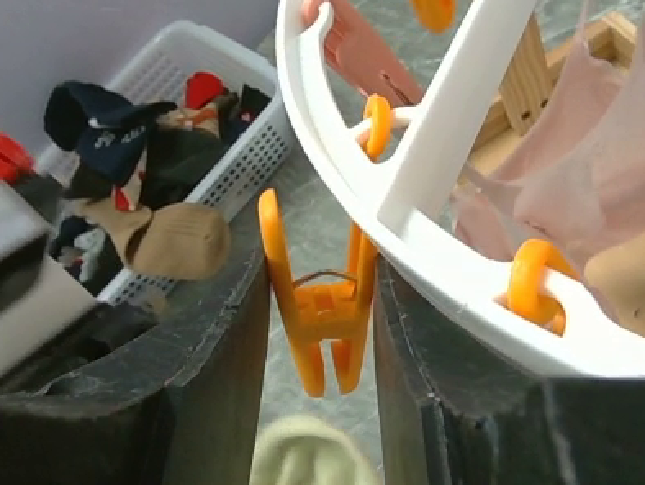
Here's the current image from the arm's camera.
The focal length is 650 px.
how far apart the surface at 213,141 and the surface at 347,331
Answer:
22.1 inches.
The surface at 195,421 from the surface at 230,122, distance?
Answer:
26.5 inches.
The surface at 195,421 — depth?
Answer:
3.3 inches.
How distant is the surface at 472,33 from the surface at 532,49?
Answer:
18.0 inches.
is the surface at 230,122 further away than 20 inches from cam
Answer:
Yes.
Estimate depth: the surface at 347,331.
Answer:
5.9 inches.
